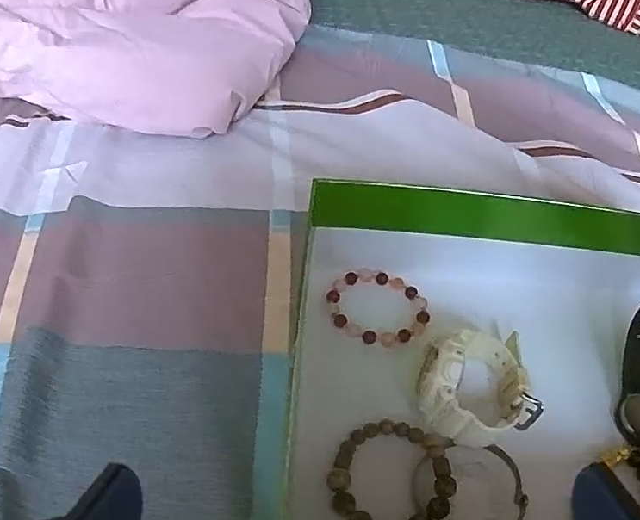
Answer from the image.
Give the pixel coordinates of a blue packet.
Blue packet not visible.
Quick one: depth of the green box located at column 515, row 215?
29.3 centimeters.
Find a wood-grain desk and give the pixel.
Not in the image.
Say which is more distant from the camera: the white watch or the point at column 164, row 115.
The point at column 164, row 115.
